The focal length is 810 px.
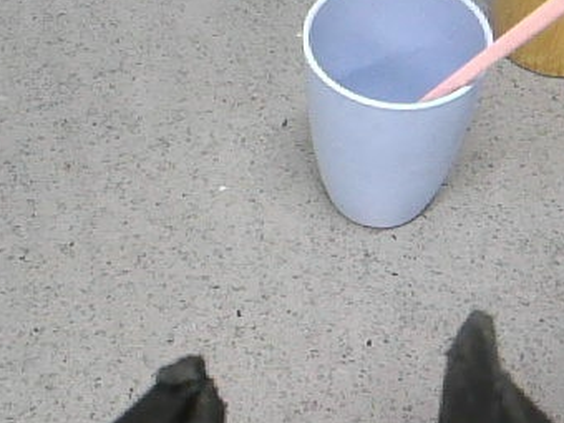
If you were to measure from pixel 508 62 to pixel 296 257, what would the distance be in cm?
18.2

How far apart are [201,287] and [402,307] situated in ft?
0.32

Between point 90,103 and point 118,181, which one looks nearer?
point 118,181

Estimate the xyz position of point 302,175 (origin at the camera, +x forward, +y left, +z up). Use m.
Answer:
(0.428, -0.011, 0.019)

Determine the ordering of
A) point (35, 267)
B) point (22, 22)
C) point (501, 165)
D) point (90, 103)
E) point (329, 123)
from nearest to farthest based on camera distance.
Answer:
point (329, 123), point (35, 267), point (501, 165), point (90, 103), point (22, 22)

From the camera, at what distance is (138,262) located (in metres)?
0.40

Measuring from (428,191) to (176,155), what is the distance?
0.14 m

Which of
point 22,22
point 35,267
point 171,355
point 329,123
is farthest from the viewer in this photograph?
point 22,22

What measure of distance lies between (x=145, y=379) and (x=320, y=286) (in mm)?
91

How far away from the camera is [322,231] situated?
0.41 meters

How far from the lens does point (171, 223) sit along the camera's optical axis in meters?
0.41

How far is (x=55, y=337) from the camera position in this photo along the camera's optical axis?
380mm

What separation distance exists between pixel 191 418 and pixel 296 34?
0.41 m

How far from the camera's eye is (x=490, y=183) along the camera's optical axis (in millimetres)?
421

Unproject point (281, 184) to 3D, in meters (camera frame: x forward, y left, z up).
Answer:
(0.425, 0.000, 0.014)

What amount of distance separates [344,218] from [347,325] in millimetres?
61

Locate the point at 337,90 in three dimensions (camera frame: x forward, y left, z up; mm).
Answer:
(317, -22, 47)

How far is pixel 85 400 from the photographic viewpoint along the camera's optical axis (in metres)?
0.36

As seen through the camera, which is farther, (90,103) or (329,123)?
(90,103)

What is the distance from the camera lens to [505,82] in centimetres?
46.2

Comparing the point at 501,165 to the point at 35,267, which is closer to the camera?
the point at 35,267

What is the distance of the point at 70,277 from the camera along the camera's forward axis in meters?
0.40

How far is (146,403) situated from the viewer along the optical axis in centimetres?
10.3
